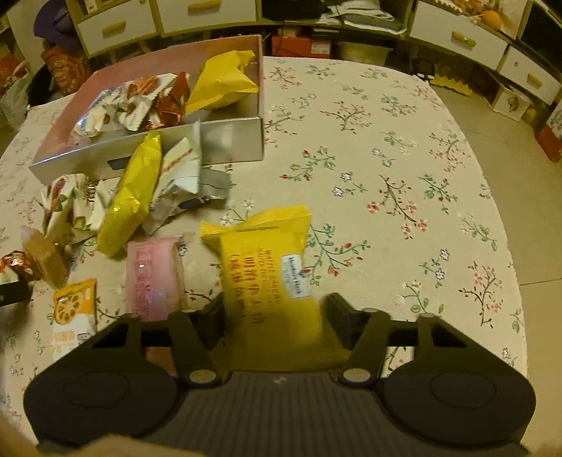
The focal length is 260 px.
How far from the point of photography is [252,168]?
216 millimetres

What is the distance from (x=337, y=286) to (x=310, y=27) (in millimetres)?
1016

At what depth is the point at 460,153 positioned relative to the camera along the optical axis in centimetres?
23.3

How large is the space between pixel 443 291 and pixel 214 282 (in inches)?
6.64

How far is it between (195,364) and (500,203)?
93.6 centimetres

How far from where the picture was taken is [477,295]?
6.43 inches

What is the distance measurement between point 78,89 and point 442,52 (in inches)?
69.60

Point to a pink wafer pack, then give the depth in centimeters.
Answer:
[154,277], 14.5 centimeters

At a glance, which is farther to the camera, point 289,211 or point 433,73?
point 433,73

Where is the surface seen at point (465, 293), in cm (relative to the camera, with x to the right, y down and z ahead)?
(14.7, 4.2, 16.5)

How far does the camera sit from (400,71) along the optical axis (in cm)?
87.6

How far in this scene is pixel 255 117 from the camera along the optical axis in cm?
17.7

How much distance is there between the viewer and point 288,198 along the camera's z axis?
202 millimetres

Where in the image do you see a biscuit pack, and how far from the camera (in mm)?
[73,309], 145 mm

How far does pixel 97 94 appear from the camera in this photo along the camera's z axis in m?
0.274

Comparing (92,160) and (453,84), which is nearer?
(92,160)

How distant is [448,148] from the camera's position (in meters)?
0.236

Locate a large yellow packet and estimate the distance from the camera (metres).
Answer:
(266, 260), 0.129 metres

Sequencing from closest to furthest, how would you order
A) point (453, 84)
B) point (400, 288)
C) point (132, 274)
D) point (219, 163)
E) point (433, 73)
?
point (132, 274)
point (400, 288)
point (219, 163)
point (433, 73)
point (453, 84)

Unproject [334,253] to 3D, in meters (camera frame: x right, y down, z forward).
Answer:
(0.039, 0.010, 0.182)
